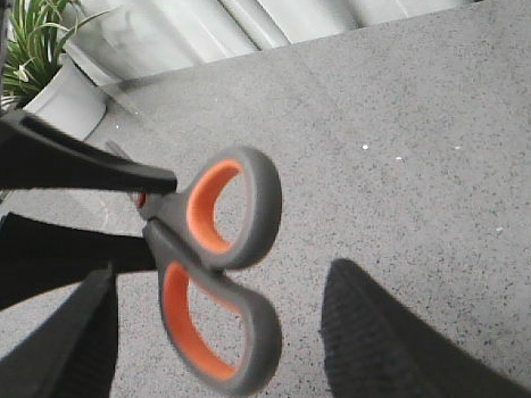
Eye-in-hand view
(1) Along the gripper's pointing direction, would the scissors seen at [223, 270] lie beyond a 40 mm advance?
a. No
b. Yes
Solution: b
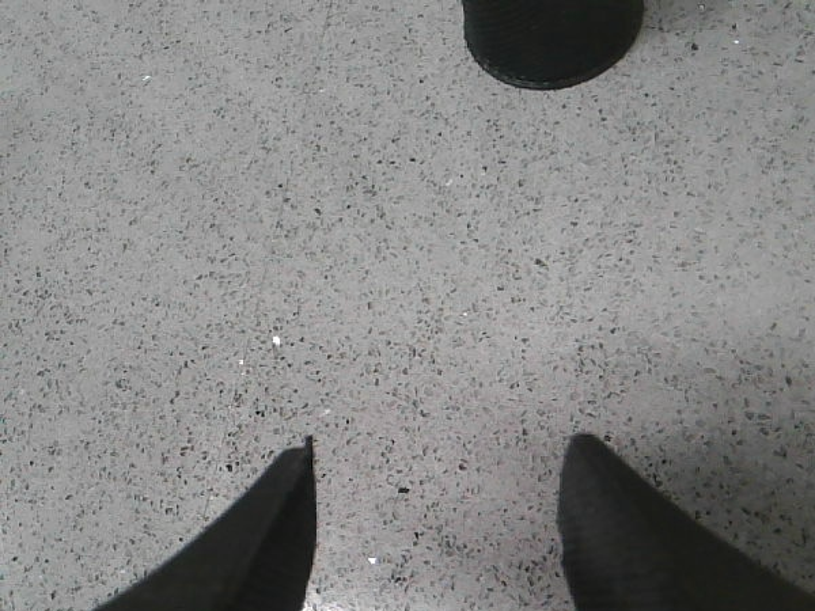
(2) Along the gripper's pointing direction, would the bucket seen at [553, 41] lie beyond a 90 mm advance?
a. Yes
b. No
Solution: a
